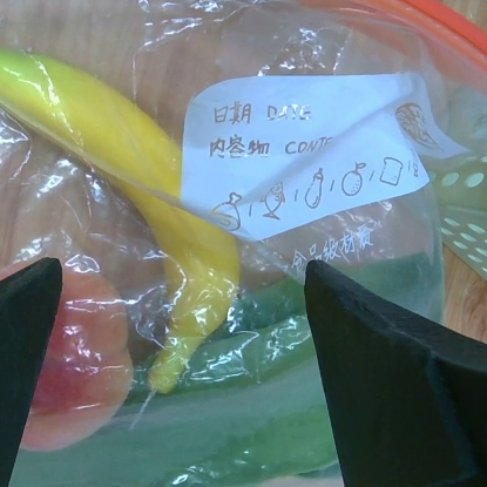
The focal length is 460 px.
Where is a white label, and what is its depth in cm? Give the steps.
Position in the image: (286, 150)
Endpoints: (304, 77), (306, 223)
Apparent size = sqrt((306 - 304)^2 + (223 - 77)^2) = 146 px
Real size ≈ 4.9 cm
Distance from the camera = focal length * real size / apparent size = 460 * 4.9 / 146 = 15.4 cm
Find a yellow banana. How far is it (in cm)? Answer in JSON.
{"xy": [61, 102], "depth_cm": 16.7}
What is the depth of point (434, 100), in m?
0.167
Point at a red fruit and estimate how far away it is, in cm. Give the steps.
Position in the image: (82, 387)
Endpoints: (68, 445), (108, 281)
Apparent size = sqrt((108 - 68)^2 + (445 - 281)^2) = 169 px
Real size ≈ 6.3 cm
Distance from the camera = focal length * real size / apparent size = 460 * 6.3 / 169 = 17.1 cm
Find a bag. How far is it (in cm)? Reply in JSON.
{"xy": [197, 115], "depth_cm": 13.4}
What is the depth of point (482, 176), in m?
0.213
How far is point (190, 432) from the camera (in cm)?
18.7
